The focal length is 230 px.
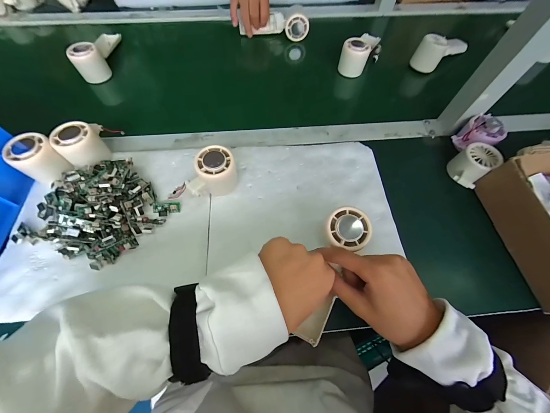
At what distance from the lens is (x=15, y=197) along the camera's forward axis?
338 mm

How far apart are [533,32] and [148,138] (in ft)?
1.830

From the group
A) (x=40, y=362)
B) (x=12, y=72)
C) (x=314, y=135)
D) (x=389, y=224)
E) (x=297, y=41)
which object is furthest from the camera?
(x=12, y=72)

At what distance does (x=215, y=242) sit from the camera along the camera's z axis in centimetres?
33.2

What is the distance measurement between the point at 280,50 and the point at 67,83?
70.0 centimetres

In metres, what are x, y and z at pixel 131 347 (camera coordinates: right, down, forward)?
(-0.098, 0.096, 0.159)

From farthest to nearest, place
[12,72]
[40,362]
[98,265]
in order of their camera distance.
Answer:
[12,72], [98,265], [40,362]

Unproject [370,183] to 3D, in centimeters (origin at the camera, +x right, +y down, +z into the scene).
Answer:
(15.2, -3.6, 37.2)

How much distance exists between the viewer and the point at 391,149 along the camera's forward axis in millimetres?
508

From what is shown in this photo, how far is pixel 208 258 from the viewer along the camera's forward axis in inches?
12.63

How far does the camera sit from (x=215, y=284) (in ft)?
0.613

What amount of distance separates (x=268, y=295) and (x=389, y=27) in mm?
800

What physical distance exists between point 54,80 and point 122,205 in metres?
0.745

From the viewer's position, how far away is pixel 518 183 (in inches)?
12.38

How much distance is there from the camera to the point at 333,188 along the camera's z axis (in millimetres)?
367

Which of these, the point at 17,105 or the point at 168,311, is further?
the point at 17,105

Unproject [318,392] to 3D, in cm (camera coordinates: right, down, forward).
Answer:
(5.7, 24.2, 30.5)

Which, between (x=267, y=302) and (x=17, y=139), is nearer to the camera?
(x=267, y=302)

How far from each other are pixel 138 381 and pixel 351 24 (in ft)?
3.200

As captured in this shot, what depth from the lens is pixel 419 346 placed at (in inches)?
8.67

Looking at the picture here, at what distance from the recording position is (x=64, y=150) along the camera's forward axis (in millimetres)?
331

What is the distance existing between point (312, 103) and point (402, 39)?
1.259 ft

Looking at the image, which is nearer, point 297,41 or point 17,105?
point 297,41
